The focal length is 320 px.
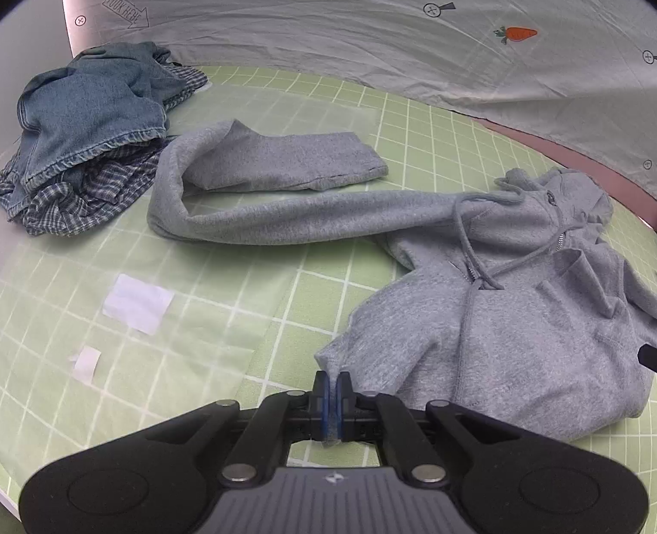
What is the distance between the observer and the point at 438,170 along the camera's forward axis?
1.243 ft

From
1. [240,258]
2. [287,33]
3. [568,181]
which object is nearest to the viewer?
[240,258]

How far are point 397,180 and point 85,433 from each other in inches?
15.05

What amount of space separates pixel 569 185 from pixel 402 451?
0.516 metres

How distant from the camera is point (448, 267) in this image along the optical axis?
0.863 ft

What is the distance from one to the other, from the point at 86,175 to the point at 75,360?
20.4cm

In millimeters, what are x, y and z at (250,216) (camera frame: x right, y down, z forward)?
(-54, -36, 219)

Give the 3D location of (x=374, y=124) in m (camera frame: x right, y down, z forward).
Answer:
(0.064, -0.203, 0.420)

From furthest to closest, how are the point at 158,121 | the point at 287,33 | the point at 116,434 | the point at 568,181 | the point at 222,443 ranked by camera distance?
the point at 287,33 → the point at 568,181 → the point at 158,121 → the point at 116,434 → the point at 222,443

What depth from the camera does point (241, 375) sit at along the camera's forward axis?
0.673 feet

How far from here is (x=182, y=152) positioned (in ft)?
0.715

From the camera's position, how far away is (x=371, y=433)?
9.3 centimetres

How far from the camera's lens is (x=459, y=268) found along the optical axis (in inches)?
10.62

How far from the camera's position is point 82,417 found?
16.5cm

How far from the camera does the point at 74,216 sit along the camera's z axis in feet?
0.815

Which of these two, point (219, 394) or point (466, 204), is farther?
point (466, 204)

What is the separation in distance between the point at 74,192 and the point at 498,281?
0.441m

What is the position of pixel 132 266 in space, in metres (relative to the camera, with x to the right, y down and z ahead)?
(-0.171, -0.005, 0.244)

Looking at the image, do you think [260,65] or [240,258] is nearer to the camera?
[240,258]

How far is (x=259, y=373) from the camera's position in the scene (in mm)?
209

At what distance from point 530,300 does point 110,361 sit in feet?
1.185

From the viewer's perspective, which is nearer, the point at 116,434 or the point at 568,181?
the point at 116,434

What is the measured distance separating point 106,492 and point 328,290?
22.1 centimetres
